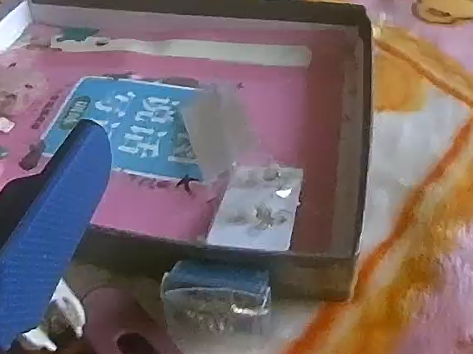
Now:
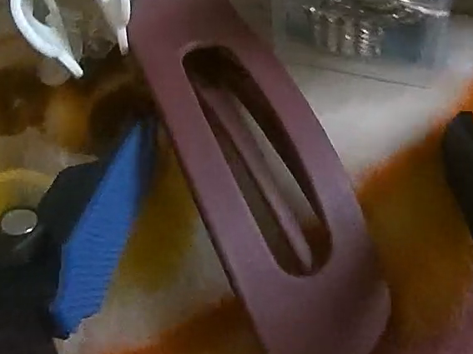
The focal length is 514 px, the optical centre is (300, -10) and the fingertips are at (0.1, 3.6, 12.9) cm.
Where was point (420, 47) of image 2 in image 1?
[257, 326]
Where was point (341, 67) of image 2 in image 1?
[211, 338]
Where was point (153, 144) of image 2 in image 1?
out of view
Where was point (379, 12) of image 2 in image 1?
[228, 315]
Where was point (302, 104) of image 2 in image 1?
out of view
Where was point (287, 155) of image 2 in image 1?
out of view
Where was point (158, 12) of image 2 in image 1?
[98, 314]
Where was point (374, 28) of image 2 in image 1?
[226, 321]
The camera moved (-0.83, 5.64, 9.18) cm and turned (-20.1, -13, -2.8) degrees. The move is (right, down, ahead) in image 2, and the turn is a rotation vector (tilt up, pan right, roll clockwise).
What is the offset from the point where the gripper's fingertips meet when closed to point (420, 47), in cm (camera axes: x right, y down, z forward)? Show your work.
Same point in image 1: (257, 326)
Lens distortion: too large to triangulate
Depth by eye: about 12.4 cm
Right of the camera = (x - centre x) * depth / focal length = (420 - 300) * 12.4 / 514 = 2.9 cm
Down from the camera = (y - centre y) * depth / focal length = (47 - (-10)) * 12.4 / 514 = 1.4 cm
From the fingertips = (right, down, depth) - fingertips = (2.9, 1.4, 12.4) - (0.1, 3.6, 12.9) = (2.8, -2.2, -0.5) cm
Would closing now pinch that exact spot? no
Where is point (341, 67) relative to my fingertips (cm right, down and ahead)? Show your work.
Same point in image 1: (211, 338)
Lens distortion: too large to triangulate
Depth by eye: about 13.4 cm
Right of the camera = (x - centre x) * depth / focal length = (341 - 300) * 13.4 / 514 = 1.1 cm
Down from the camera = (y - centre y) * depth / focal length = (67 - (-10)) * 13.4 / 514 = 2.0 cm
From the fingertips = (right, down, depth) - fingertips = (1.1, 2.0, 13.4) - (0.1, 3.6, 12.9) = (1.0, -1.6, 0.5) cm
Would closing now pinch that exact spot? maybe
